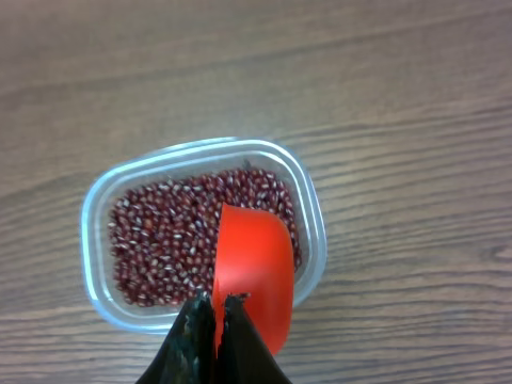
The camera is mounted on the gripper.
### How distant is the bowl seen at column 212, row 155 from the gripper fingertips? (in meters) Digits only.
0.16

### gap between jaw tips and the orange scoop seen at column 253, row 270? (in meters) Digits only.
0.02

